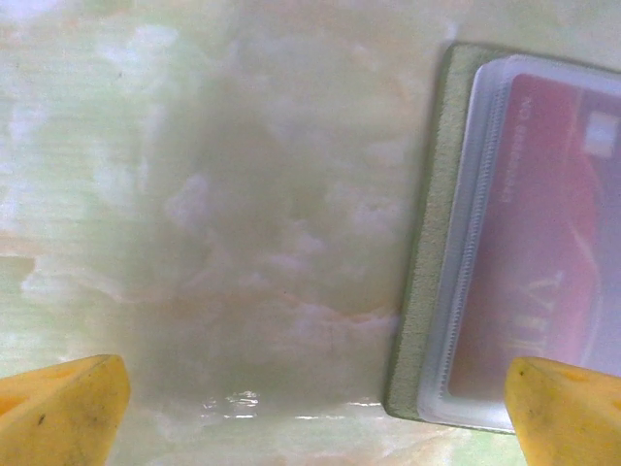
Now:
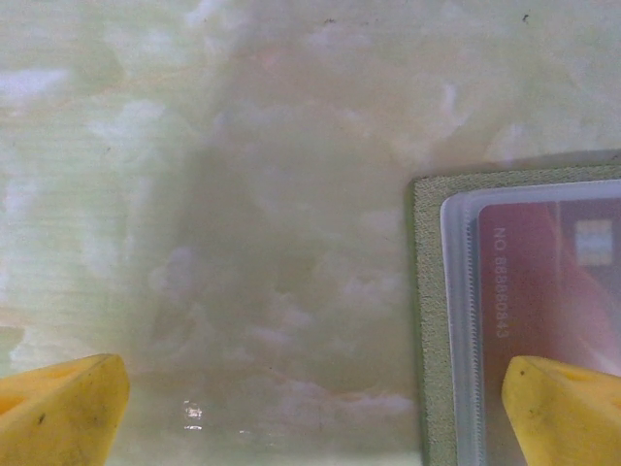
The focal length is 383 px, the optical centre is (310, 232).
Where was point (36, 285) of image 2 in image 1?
[47, 214]
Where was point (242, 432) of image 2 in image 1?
[258, 354]
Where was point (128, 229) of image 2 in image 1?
[142, 157]
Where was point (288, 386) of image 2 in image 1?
[302, 309]
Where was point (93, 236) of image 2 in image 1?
[106, 164]
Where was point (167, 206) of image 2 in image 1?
[182, 134]
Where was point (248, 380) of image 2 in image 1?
[264, 304]
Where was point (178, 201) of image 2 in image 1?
[192, 129]
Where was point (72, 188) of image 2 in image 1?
[82, 114]
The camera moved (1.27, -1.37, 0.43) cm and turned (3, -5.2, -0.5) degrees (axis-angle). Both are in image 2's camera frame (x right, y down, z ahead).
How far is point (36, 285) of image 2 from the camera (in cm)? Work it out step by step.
Match in image 1: (47, 214)
Lens distortion: small
Corrected for the turn = (47, 214) rotated by (-3, 5.2, 0.5) degrees = (96, 232)
Disparity in x = 96 - 36 = 60 px
Pixels from centre = 96 - 310 = -214 px
Depth = (focal length * move right - pixels from centre * move ahead) / disparity = (383 * 1.27 - (-214) * 0.43) / 60 = (486.41 - (-92.02)) / 60 = 578.43 / 60 = 9.6 cm
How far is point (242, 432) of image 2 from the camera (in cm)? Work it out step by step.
Match in image 1: (258, 354)
Lens distortion: small
Corrected for the turn = (258, 354) rotated by (-3, 5.2, 0.5) degrees = (291, 375)
Disparity in y = 375 - 432 = -57 px
Pixels from centre = 375 - 232 = 143 px
Depth = (focal length * move down - pixels from centre * move ahead) / disparity = (383 * (-1.37) - 143 * 0.43) / (-57) = (-524.71 - 61.49) / (-57) = -586.2 / (-57) = 10.3 cm
